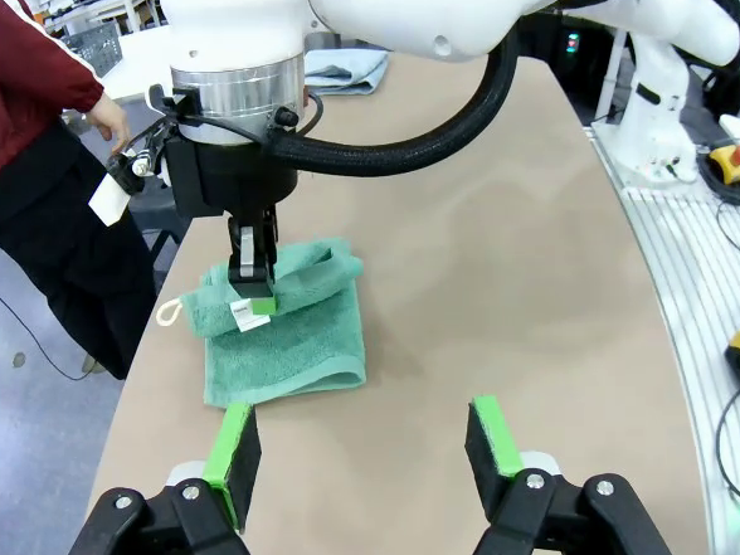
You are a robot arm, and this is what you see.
Question: camera to point (15, 329) distance pls
Roughly is fine.
Answer: Its depth is about 160 cm.

Question: Estimate the camera's range to point (588, 154). Roughly is fine.
Answer: It's 66 cm away.

Question: How much is the distance from point (15, 329) to point (427, 476)? Roughly is fine.
Answer: Around 205 cm.

Question: Say the depth of point (368, 53). Roughly is fine.
Answer: Close to 88 cm.

Question: Is it point (341, 233) or point (427, 476) that's farther from the camera?
Answer: That's point (341, 233).

Question: Quick one: depth of point (480, 234)? Roughly is fine.
Answer: Depth: 55 cm.

Question: I want to know how far point (125, 9) is from the camera. Roughly is fine.
Answer: Close to 270 cm.

